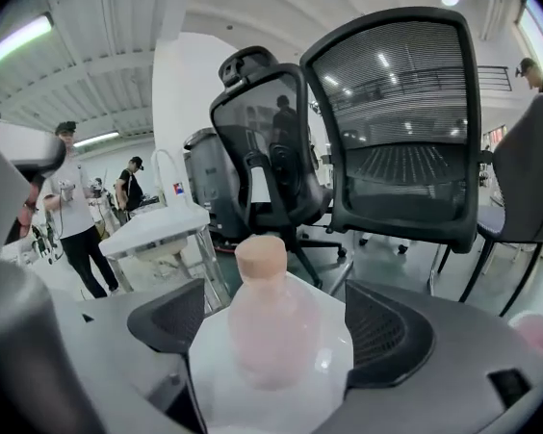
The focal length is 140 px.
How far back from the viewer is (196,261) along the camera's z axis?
1.218 m

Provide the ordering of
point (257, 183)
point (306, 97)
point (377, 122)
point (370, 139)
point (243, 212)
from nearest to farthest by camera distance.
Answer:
1. point (377, 122)
2. point (370, 139)
3. point (306, 97)
4. point (257, 183)
5. point (243, 212)

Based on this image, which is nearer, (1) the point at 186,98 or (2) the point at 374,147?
(2) the point at 374,147

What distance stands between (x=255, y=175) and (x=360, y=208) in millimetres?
427

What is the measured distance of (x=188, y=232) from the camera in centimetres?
55.8

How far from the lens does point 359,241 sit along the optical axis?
1.023m

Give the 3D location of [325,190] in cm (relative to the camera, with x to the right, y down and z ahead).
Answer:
(23.7, -11.6, 60.3)

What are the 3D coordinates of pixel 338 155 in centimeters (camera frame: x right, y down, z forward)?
(22.9, -21.0, 44.5)

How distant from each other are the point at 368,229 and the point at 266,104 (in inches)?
22.80

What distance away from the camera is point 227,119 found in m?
0.578

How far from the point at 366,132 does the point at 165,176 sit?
1473mm

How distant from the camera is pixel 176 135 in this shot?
1.131 metres

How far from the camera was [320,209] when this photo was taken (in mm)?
585

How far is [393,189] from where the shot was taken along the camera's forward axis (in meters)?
0.340

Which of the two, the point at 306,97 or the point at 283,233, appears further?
the point at 283,233

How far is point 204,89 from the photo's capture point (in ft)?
4.527

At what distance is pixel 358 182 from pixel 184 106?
1.783 m
